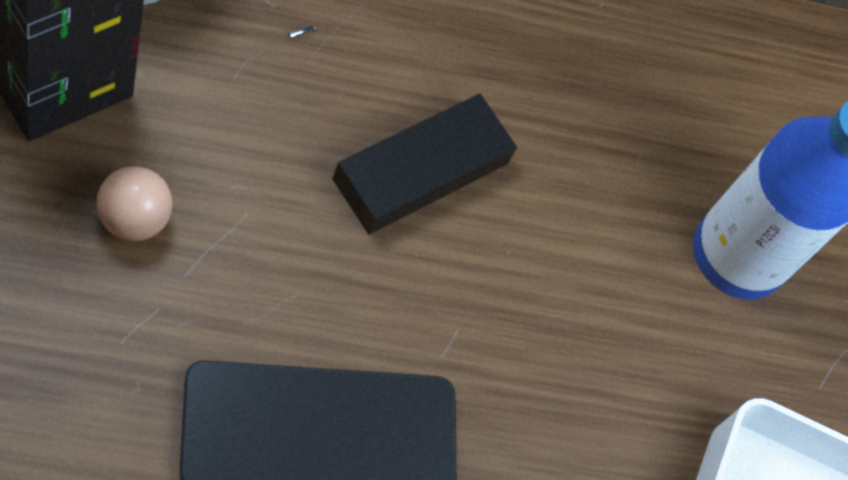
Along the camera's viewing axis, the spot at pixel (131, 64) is 97 cm out.
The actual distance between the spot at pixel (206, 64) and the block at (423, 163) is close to 15 cm.
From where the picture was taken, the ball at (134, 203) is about 94 cm away.
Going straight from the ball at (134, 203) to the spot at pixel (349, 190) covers 13 cm.
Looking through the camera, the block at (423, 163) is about 101 cm away.
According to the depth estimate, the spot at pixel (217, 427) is 93 cm from the camera.
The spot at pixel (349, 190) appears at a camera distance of 100 cm.
